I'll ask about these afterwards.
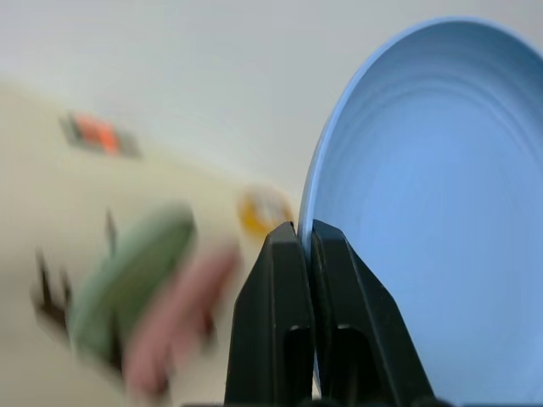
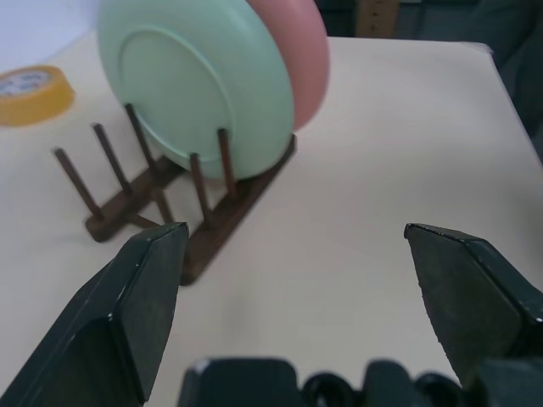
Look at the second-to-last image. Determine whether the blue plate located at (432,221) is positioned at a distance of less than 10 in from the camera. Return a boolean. True
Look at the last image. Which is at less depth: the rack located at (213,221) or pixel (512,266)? Pixel (512,266)
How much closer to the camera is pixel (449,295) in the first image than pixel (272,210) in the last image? 6.5 in
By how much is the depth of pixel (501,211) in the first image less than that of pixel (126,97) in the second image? 4.9 in
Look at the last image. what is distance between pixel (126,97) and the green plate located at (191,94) Around 3.0 in
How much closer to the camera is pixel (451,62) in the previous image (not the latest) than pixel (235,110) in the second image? 3.8 in
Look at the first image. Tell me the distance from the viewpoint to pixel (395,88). Around 5.2 in
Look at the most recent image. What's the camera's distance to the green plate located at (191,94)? Around 9.7 in
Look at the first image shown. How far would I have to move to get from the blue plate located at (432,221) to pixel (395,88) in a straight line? Around 2.3 in
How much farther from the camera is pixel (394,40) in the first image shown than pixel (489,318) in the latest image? 1.9 in
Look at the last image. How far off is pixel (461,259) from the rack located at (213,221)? Around 8.4 in
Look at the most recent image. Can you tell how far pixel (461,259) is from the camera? Around 3.0 in
